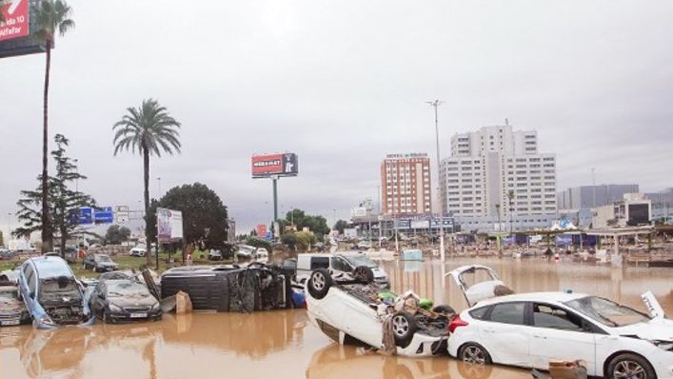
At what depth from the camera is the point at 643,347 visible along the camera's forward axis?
11.4 metres

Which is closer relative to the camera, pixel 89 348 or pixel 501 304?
pixel 501 304

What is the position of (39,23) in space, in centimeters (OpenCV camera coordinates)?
(-1987, -1112, 4279)

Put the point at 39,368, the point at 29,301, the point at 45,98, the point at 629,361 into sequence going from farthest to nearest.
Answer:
the point at 45,98 > the point at 29,301 > the point at 39,368 > the point at 629,361

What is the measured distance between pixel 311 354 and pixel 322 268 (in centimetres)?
1519

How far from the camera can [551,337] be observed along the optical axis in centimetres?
1226

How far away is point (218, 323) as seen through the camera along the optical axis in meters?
21.7

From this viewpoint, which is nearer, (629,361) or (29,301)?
(629,361)

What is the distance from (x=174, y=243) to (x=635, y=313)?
187 feet

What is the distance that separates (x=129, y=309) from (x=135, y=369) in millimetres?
8475

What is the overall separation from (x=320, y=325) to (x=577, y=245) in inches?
2838

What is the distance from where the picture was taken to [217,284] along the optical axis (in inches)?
981

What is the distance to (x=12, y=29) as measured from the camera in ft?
140

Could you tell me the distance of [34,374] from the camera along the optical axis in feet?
42.7

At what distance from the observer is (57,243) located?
71.0 metres

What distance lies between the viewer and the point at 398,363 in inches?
556

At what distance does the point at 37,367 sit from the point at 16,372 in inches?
26.9

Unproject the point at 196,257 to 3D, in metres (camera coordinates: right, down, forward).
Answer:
(-14.07, 6.81, 66.75)

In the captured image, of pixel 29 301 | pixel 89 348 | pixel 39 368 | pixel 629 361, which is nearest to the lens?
pixel 629 361

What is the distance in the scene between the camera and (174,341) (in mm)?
17915

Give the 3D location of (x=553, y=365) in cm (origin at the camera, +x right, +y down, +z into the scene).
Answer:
(339, 281, 1172)

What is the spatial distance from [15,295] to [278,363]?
39.1ft
